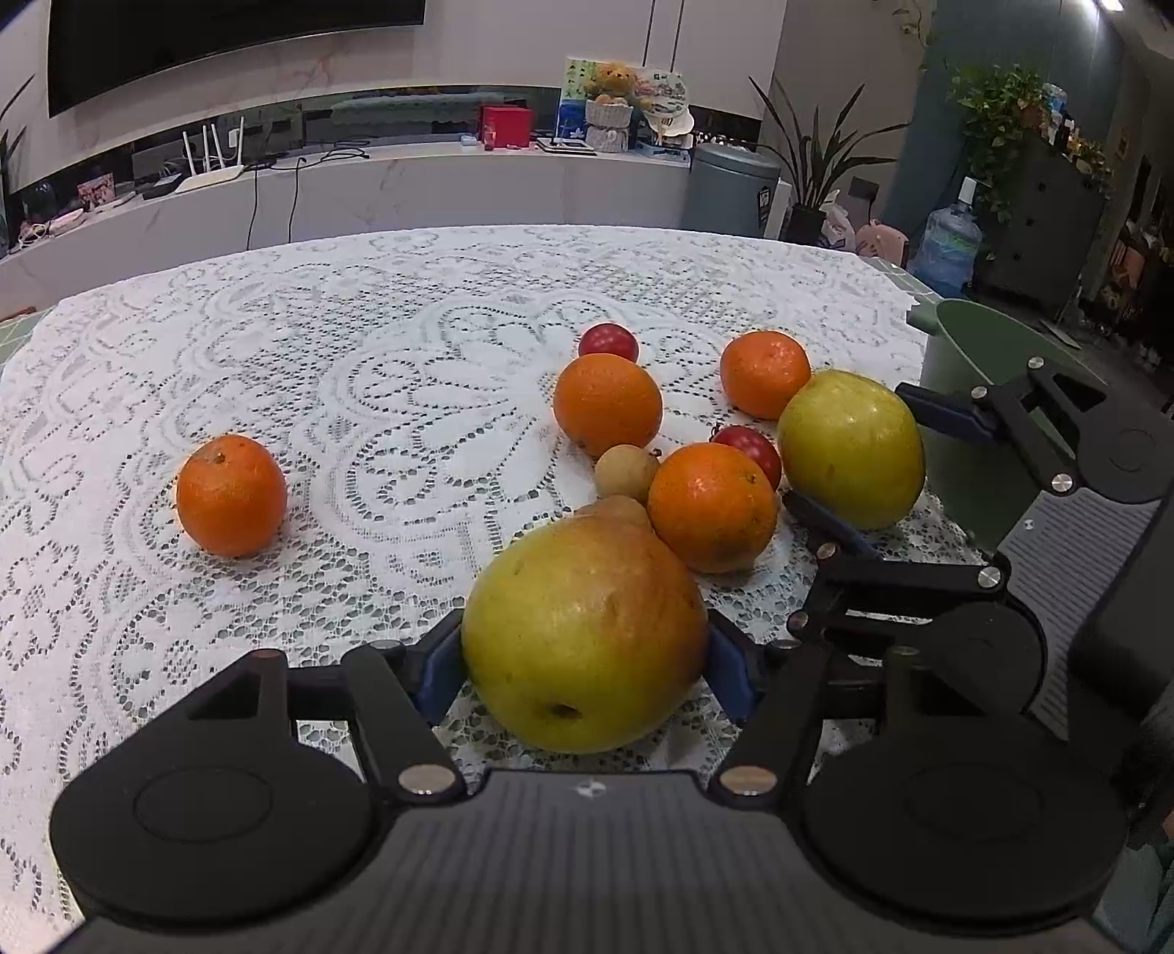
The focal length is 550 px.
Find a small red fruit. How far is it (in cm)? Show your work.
Position in the image: (605, 339)
Edge pixels: (581, 338), (637, 344)
Size in the image = √((637 - 581)² + (344 - 338)²) = 56 px
Physical size ≈ 2.9 cm
Depth = focal length · physical size / size in the image = 550 · 2.9 / 56 = 28.5 cm
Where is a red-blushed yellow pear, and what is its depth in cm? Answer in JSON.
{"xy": [585, 630], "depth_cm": 10.8}
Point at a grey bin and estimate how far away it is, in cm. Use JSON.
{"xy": [731, 183], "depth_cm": 128.0}
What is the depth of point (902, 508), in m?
0.199
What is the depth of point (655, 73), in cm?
137.7
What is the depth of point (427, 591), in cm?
17.9
